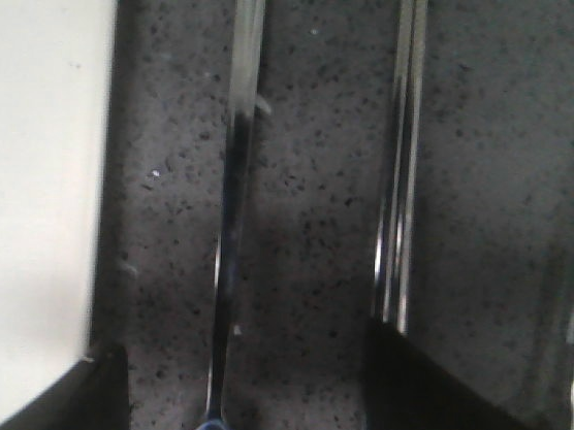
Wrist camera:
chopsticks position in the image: (400, 186)
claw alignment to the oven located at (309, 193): not found
